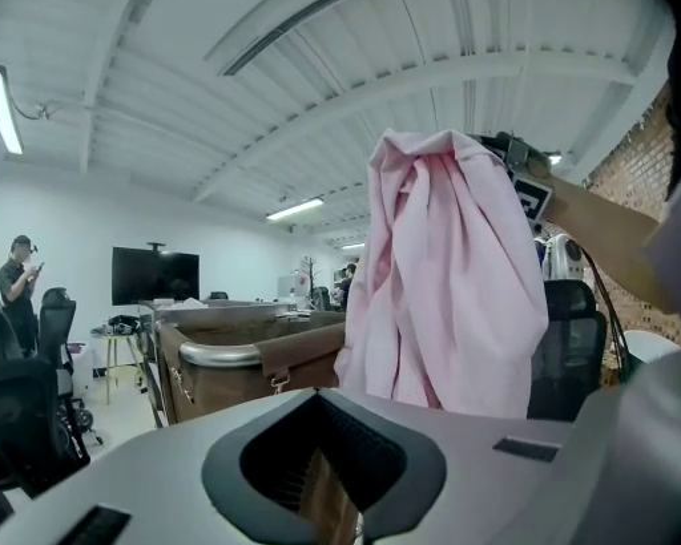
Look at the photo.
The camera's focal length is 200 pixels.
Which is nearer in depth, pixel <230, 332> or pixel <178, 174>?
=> From the camera's viewpoint, the closer of pixel <230, 332> and pixel <178, 174> is pixel <230, 332>.
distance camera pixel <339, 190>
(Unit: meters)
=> In camera coordinates, pixel <339, 190> has a depth of 3.56 m.
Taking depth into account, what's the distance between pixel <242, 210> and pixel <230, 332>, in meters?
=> Measured point to point, pixel <242, 210> and pixel <230, 332> are 4.05 m apart.
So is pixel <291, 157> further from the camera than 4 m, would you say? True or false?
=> False.
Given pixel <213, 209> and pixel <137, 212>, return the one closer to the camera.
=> The nearer to the camera, of pixel <213, 209> and pixel <137, 212>, is pixel <137, 212>.
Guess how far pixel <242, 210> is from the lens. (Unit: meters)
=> From the viewpoint of this photo, pixel <242, 210> is 3.80 m away.
